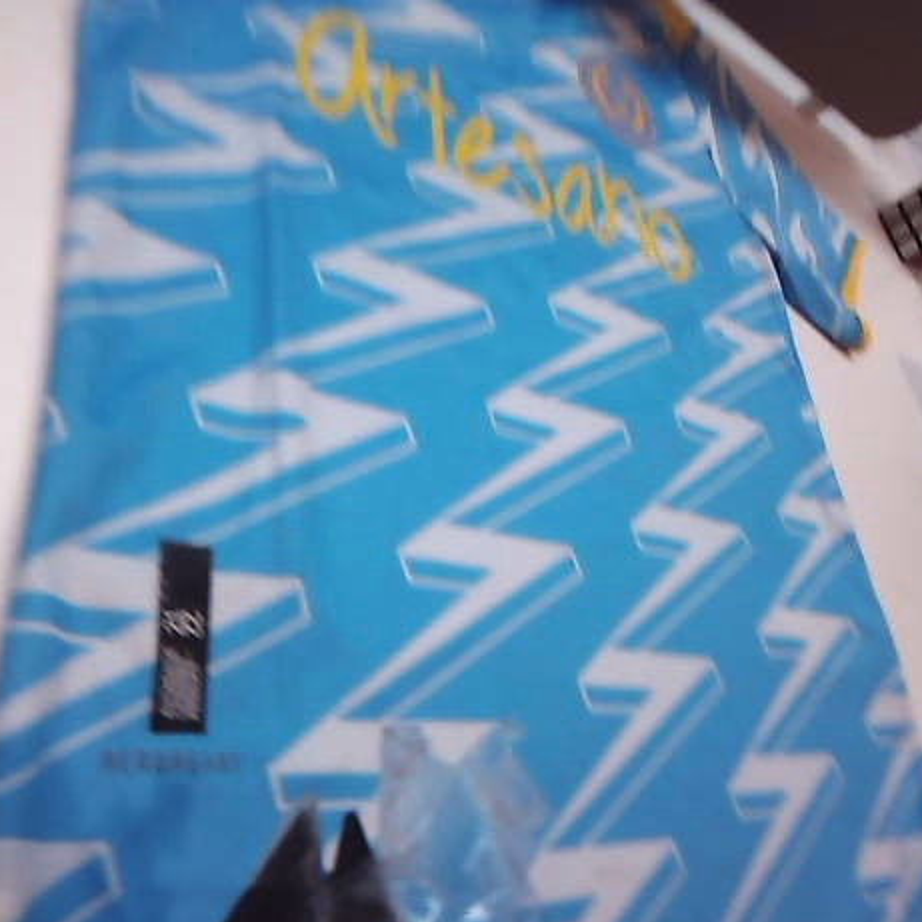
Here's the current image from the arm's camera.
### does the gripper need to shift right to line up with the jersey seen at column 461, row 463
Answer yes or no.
yes

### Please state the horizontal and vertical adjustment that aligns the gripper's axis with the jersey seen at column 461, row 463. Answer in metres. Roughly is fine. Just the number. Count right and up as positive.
[0.02, -0.08]

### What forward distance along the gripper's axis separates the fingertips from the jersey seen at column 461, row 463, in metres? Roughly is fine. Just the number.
0.24

